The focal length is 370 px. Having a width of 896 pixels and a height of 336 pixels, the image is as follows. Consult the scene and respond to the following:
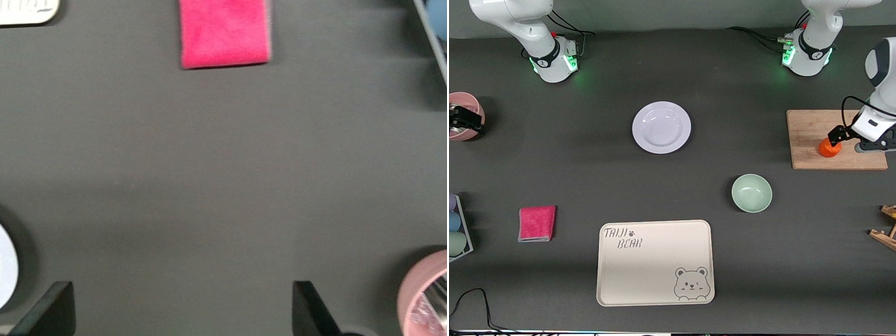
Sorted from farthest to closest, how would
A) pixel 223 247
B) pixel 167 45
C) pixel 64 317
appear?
pixel 223 247 → pixel 167 45 → pixel 64 317

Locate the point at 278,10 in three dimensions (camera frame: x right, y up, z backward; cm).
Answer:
(7.4, 21.4, -50.4)

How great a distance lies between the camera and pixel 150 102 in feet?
1.75

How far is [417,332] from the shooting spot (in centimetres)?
57.7

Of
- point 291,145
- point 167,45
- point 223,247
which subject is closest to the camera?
point 167,45

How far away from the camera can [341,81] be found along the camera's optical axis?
528 millimetres

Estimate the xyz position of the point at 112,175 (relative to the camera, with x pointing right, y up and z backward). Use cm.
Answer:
(-17.0, -1.2, -56.2)

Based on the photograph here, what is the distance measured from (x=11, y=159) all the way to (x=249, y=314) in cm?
45.4

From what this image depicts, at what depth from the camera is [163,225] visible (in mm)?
582

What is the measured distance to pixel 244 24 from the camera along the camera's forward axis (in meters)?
0.49

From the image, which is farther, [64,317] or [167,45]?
[167,45]

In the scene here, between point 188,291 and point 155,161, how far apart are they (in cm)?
22.2

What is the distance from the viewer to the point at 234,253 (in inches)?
23.33

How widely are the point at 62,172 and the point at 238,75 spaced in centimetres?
30.5

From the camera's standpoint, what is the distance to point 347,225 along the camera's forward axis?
580mm

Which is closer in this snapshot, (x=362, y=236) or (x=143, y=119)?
(x=143, y=119)

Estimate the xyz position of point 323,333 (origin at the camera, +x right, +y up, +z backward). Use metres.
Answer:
(0.031, -0.051, -0.116)

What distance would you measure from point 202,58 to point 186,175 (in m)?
0.17

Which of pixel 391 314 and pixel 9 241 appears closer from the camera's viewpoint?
pixel 9 241

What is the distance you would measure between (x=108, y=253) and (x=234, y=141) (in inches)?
10.69

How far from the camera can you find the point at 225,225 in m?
0.58

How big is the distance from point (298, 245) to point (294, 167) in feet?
0.42

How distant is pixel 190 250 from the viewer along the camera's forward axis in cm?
59.2
